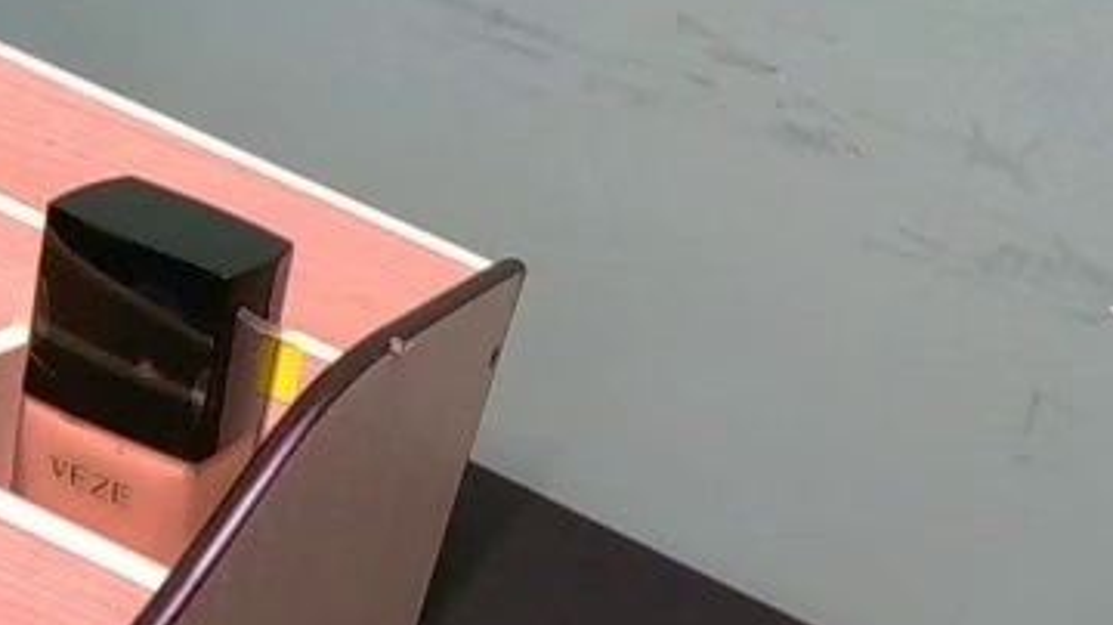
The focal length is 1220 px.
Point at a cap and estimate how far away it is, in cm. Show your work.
Pixel: (159, 292)
Endpoints: (131, 436), (176, 193)
Apparent size = √((176 − 131)² + (436 − 193)²) = 247 px
Actual size ≈ 4.7 cm
Depth = focal length × actual size / apparent size = 1220 × 4.7 / 247 = 23.2 cm
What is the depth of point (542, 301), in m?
0.471
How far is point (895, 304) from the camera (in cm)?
43.6
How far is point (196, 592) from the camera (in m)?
0.197
